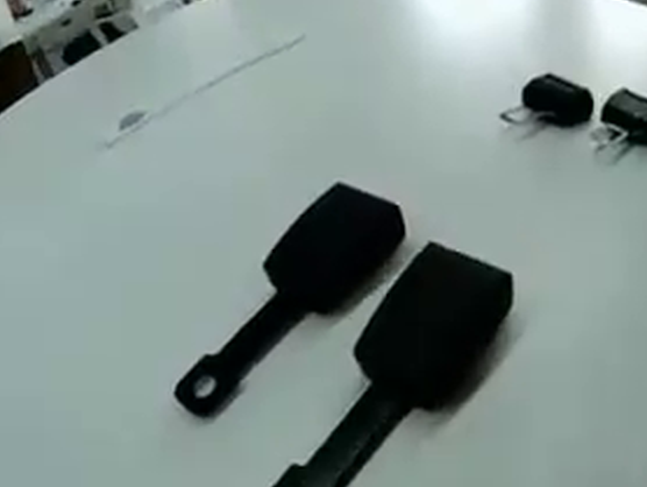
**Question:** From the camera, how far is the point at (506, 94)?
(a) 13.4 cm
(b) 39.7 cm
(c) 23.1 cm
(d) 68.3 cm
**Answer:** (b)

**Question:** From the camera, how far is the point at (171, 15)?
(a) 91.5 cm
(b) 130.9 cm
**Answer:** (a)

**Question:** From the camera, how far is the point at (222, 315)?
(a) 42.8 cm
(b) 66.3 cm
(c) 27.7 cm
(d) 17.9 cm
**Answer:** (c)

